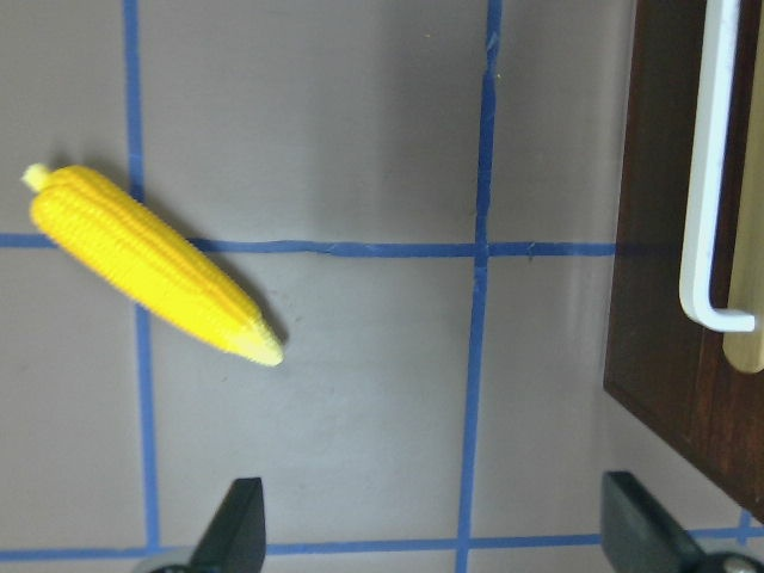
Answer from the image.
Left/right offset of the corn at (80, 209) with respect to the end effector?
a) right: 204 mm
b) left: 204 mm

b

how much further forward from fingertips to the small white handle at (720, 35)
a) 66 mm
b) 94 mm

b

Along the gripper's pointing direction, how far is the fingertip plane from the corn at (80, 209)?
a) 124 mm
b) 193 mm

b

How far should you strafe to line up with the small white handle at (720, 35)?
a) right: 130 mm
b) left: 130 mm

a

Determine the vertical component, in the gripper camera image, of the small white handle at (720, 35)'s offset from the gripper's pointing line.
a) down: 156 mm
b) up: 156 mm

b

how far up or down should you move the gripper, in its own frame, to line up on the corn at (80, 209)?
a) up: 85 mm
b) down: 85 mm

a

